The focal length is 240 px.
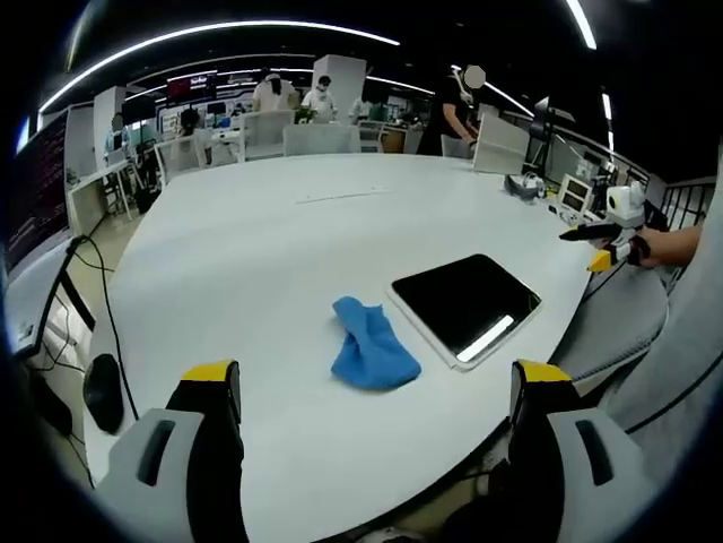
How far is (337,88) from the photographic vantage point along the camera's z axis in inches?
162.90

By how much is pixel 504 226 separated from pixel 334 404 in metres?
0.643

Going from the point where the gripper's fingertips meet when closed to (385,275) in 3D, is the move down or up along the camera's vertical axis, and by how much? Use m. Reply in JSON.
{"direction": "up", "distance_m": 0.038}

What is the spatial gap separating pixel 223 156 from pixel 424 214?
2258 millimetres

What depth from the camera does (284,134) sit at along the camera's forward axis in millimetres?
1063

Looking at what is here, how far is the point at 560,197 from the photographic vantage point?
3.528ft

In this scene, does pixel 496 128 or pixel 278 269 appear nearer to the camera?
pixel 278 269

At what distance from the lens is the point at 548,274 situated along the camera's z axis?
42.9 centimetres

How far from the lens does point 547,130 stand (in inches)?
65.53

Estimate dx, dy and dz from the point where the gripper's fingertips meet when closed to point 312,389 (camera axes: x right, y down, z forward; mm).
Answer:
(-60, 81, 104)

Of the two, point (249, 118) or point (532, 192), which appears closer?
point (532, 192)

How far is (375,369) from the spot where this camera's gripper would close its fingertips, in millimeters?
122

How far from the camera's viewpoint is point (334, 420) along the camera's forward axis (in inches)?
7.93

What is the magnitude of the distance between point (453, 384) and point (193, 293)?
40.2cm

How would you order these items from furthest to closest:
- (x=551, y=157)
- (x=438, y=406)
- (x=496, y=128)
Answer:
(x=551, y=157) > (x=496, y=128) > (x=438, y=406)

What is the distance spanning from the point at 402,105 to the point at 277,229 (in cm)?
575.9

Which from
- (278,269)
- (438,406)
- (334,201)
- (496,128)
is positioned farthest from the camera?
(496,128)

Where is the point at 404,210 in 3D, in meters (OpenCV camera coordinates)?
(0.090, -0.148, 0.615)

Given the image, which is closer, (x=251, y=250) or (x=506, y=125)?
(x=251, y=250)

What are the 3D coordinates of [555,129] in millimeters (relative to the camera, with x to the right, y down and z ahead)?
(1916, -1431, 1612)

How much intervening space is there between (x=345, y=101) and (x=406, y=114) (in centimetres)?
140.4

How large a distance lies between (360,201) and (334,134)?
0.856 m

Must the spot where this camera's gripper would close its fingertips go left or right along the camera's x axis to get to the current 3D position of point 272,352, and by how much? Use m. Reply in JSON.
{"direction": "left", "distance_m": 0.116}

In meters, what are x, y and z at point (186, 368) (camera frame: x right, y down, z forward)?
(-0.232, 0.127, 0.215)

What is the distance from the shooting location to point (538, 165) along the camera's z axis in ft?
6.195

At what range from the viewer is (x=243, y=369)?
9.22 inches

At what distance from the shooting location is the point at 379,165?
3.460ft
